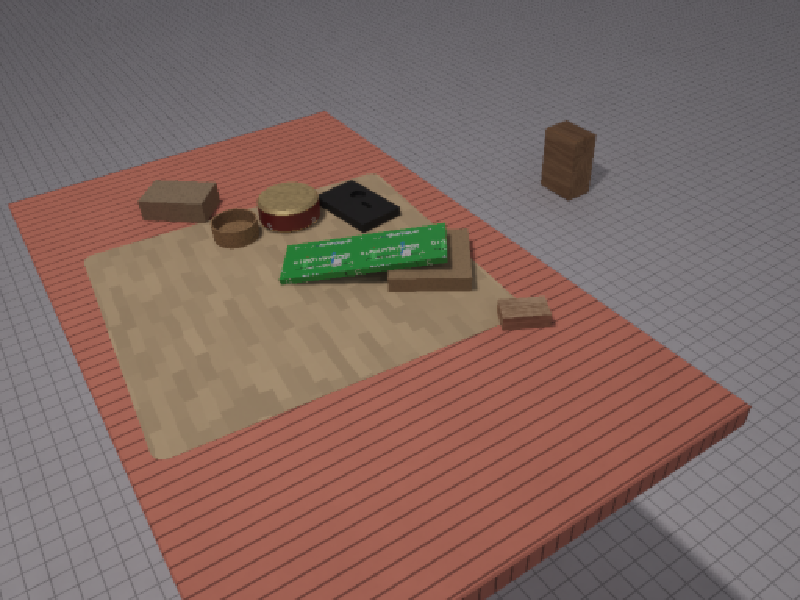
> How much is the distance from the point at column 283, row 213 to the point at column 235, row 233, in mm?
around 69 mm
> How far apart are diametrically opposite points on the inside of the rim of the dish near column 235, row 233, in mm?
around 57 mm
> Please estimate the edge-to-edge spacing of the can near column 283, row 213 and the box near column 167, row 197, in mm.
around 73 mm
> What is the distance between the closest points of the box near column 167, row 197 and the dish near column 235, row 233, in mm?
around 29 mm
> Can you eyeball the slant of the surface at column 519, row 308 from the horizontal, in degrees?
around 1°
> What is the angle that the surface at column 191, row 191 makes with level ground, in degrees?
around 0°
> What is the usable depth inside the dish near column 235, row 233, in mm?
around 19 mm
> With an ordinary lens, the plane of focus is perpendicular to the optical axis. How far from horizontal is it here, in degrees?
around 52°
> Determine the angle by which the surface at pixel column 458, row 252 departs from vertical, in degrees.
around 90°
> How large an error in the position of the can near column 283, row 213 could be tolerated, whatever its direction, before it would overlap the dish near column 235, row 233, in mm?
around 7 mm
